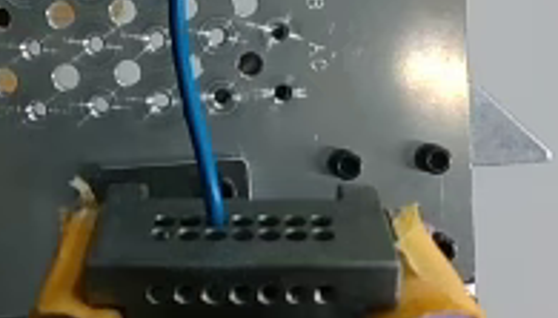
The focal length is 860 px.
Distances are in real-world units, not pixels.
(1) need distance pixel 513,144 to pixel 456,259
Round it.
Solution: 5 centimeters
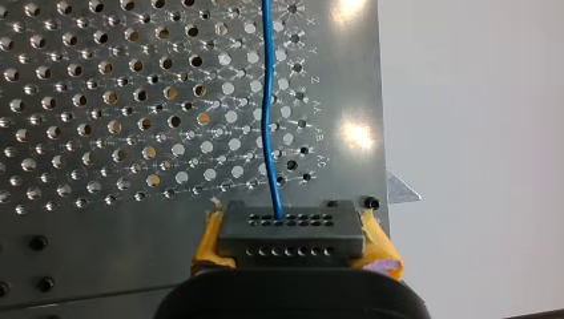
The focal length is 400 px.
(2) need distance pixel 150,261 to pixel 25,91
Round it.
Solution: 14 centimeters
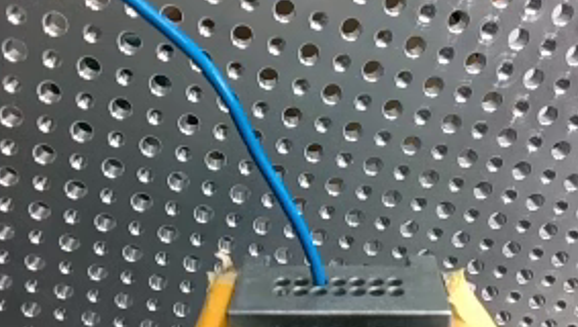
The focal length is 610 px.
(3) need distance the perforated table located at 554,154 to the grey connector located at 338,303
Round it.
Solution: 21 centimeters
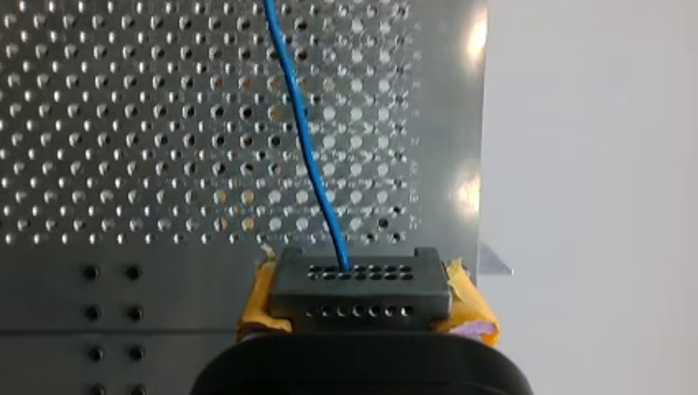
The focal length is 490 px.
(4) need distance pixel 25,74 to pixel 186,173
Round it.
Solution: 13 centimeters
